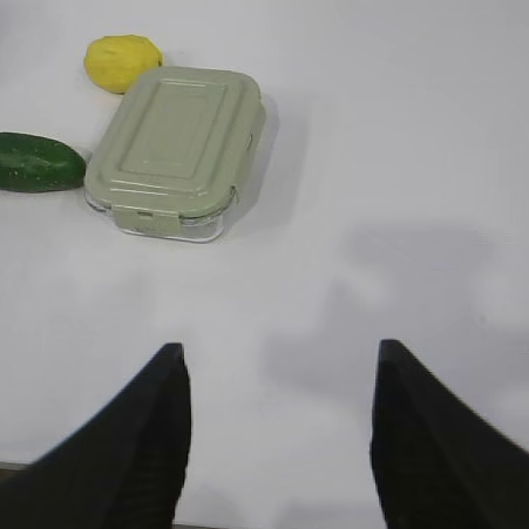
- left-right and up-down from the tool axis to the lemon located at (117, 59): left by 12.8 cm and up by 2.5 cm
- the cucumber located at (0, 161) left or right of hand: left
